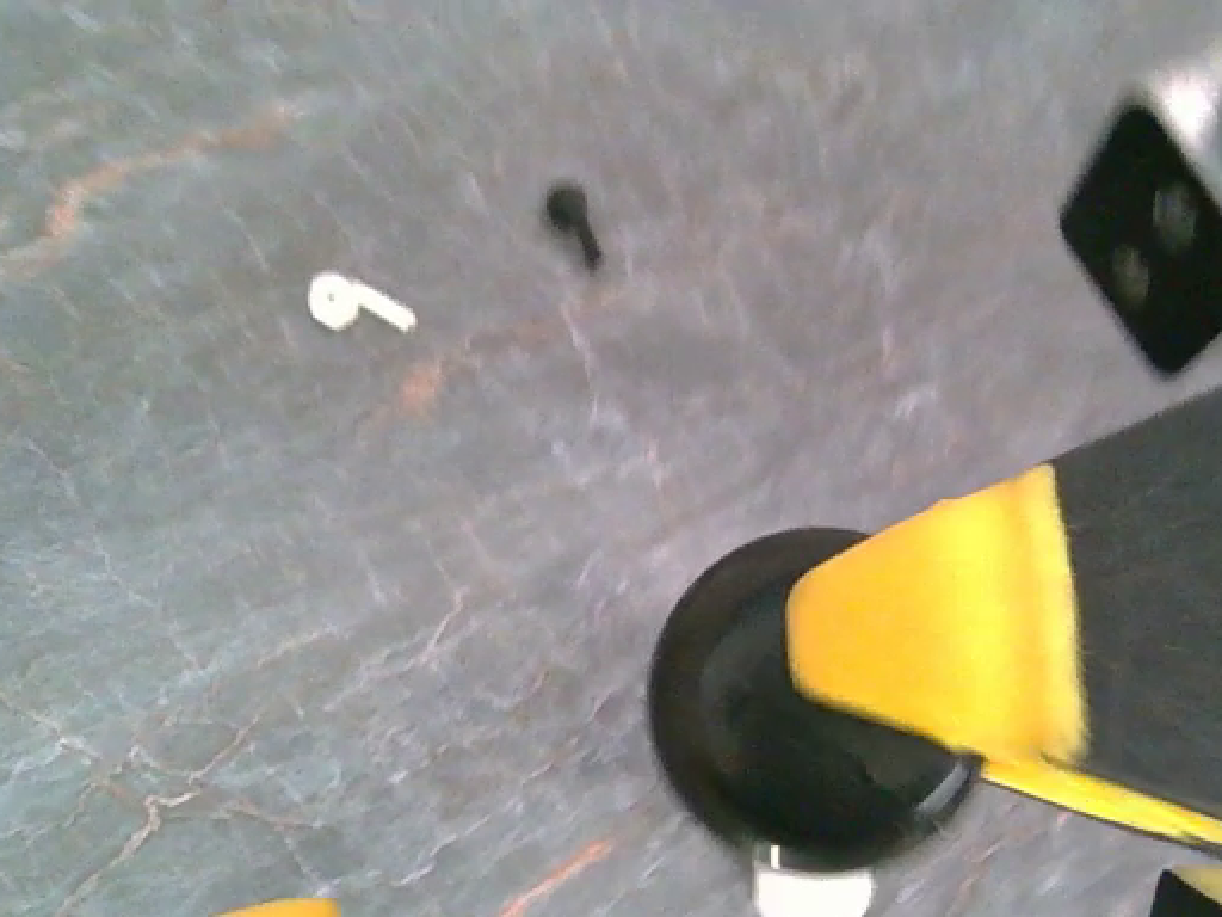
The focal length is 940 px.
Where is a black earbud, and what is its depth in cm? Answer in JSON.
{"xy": [571, 220], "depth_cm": 34.7}
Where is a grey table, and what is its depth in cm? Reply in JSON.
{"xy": [194, 598], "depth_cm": 28.2}
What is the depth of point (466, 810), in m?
0.30
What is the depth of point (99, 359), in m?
0.28
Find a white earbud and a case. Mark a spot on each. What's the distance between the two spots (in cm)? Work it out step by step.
White earbud: pixel (356, 304), depth: about 31.2 cm
Case: pixel (812, 899), depth: about 32.9 cm
Offset across the image: about 25.6 cm
Depth offset = 32.9 - 31.2 = 1.7 cm
Distance = sqrt(offset across the image^2 + depth offset^2) = sqrt(25.6^2 + 1.7^2) = 25.7 cm
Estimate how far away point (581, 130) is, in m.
0.36
